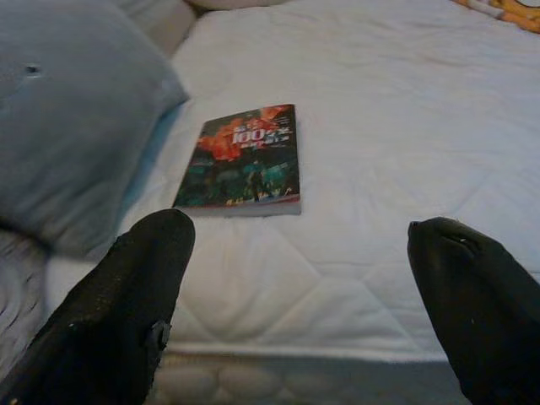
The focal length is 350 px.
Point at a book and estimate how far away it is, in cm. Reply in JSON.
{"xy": [243, 161], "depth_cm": 43.3}
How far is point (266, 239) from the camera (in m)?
0.36
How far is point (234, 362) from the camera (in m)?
0.35
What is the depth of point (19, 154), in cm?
31.2
